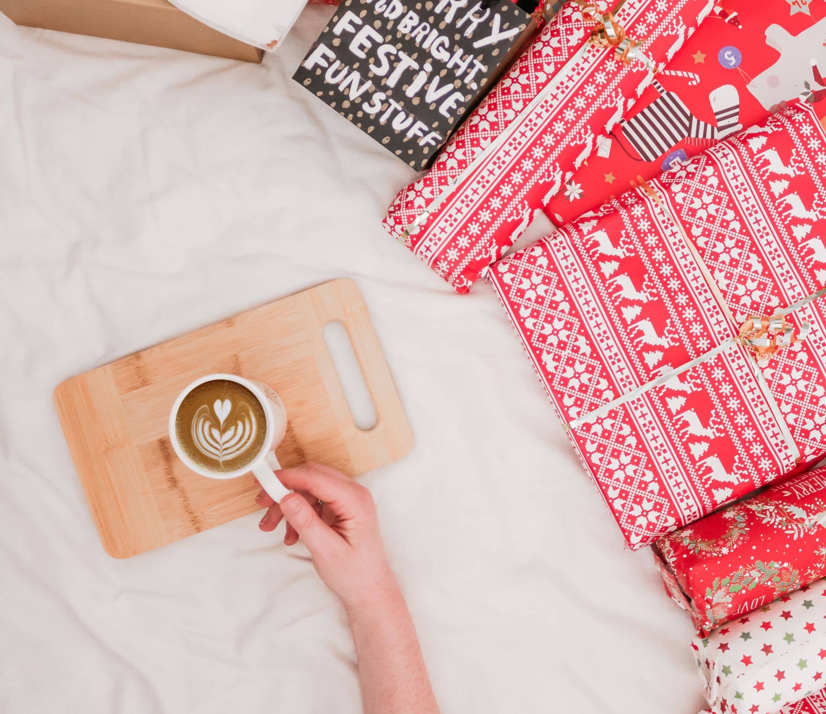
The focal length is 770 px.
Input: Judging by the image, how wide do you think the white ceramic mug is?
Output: 8.5 centimetres
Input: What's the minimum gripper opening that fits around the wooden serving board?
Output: 17.2 centimetres
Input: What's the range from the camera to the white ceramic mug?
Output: 60.5 centimetres
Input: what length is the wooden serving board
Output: 29.9 centimetres
